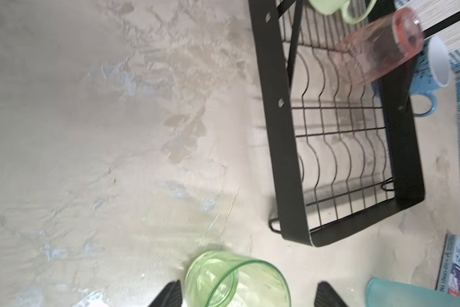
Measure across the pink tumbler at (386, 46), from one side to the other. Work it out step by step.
Actual size: about 7.2 cm
Opposite edges: (372, 21), (398, 66)
Size in pixels = sqrt((398 - 372)^2 + (66 - 21)^2) = 52 px
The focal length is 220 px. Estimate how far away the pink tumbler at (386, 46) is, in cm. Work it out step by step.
Depth = focal length * actual size / size in pixels = 220 * 7.2 / 52 = 30.5 cm
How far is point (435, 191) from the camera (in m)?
0.556
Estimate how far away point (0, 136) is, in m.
0.182
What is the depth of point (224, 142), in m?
0.281
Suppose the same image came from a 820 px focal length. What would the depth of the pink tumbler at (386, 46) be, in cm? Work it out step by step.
Depth = focal length * actual size / size in pixels = 820 * 7.2 / 52 = 113.5 cm
